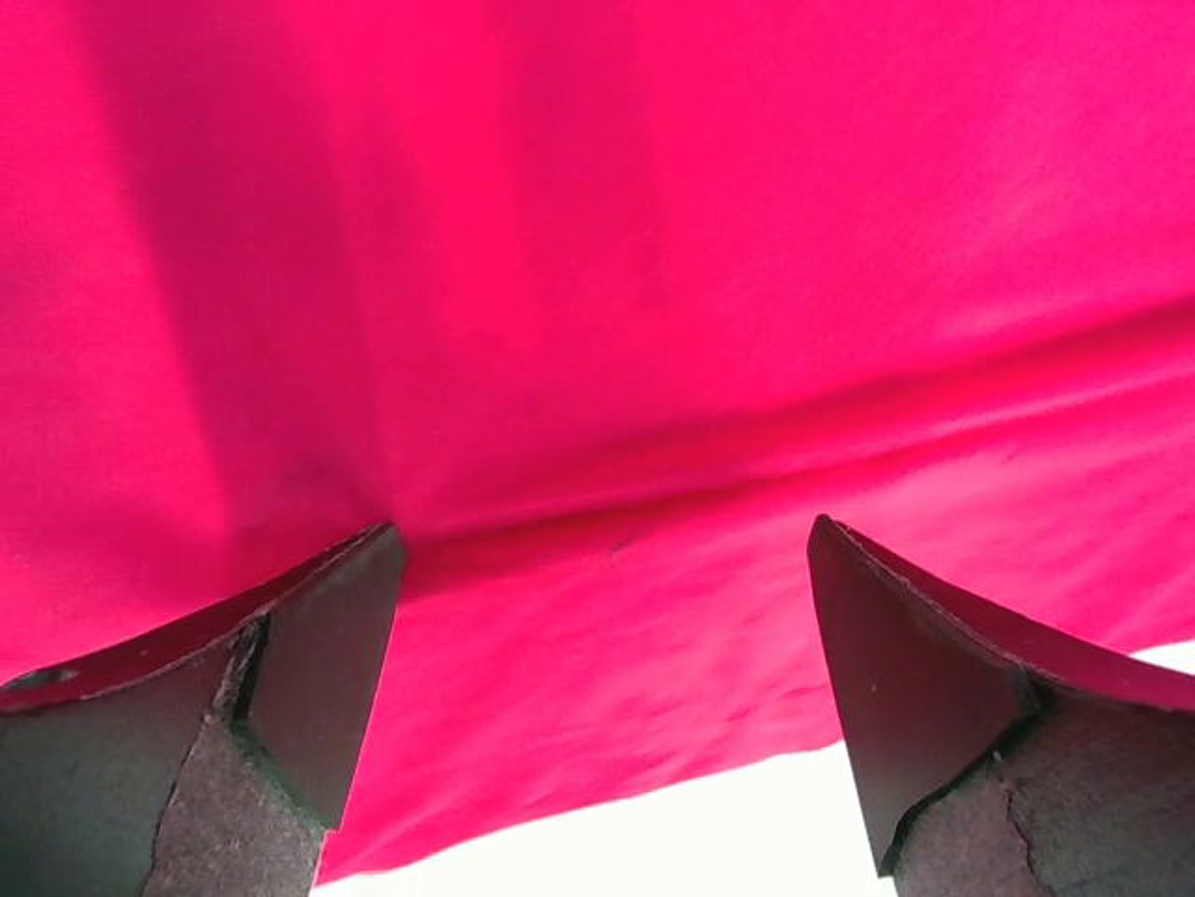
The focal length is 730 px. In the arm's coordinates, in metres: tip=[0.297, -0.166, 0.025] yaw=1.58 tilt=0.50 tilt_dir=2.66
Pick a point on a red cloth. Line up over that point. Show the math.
Red cloth: pixel (604, 290)
Where the gripper would land: (592, 525)
Gap right in the picture ≈ 0.001 m
Gap up in the picture ≈ 0.051 m
Picture right, in the arm's axes = (cos(yaw), sin(yaw)) = (cos(1.58), sin(1.58)) = (-0.009, 1.000)
Picture up, in the arm's axes = (-sin(yaw), cos(yaw)) = (-1.000, -0.009)
Move = gap right * picture right + gap up * picture up = 0.001 * (-0.009, 1.000) + 0.051 * (-1.000, -0.009) = (-0.051, 0.001) m
New position = tip + move = (0.297, -0.166) + (-0.051, 0.001) = (0.246, -0.165) m
Length of the move = sqrt((-0.051)^2 + 0.001^2) = 0.051 m
Lined up before moving (within 0.02 m)? 0.051 >= 0.02, so no
